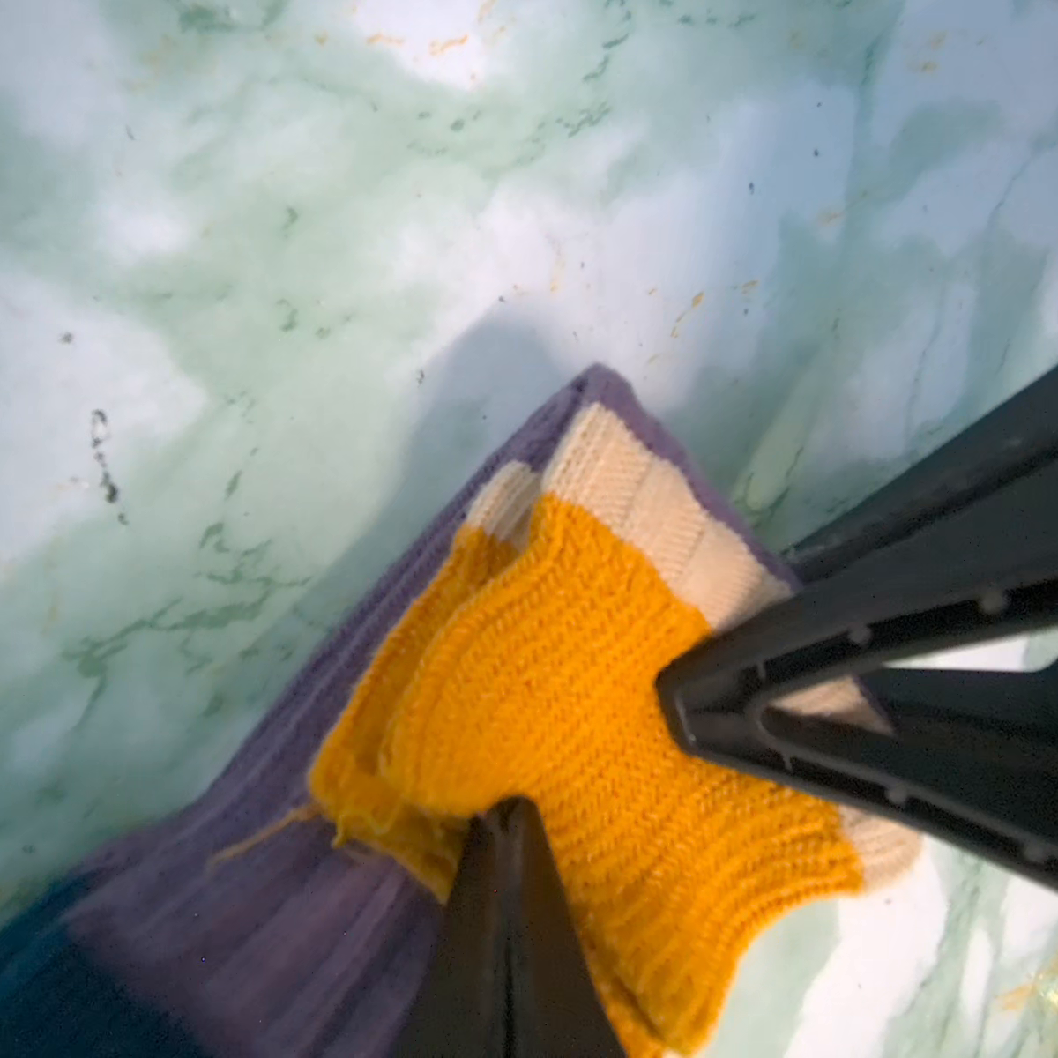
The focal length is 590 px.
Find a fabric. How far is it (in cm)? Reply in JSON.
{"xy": [603, 563], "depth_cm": 8.4}
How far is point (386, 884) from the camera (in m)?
0.090
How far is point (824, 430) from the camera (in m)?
0.124
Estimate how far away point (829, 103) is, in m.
0.120
